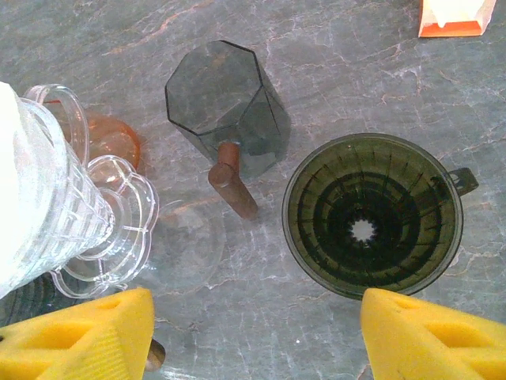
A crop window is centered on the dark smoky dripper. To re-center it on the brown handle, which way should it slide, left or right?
left
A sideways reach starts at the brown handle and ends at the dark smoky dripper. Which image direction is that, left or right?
right
